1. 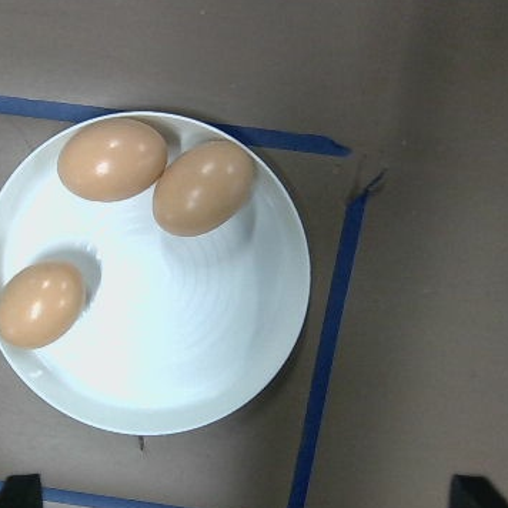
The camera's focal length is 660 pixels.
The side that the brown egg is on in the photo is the left.
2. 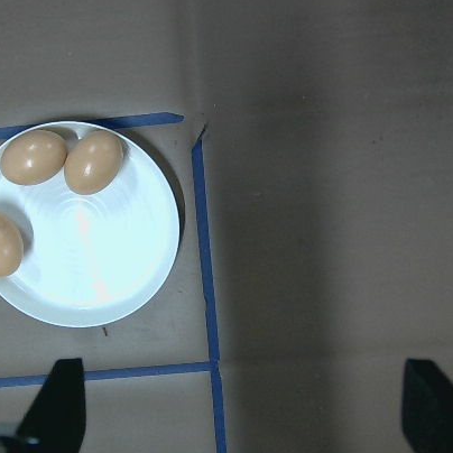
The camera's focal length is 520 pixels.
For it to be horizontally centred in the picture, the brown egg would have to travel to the right.
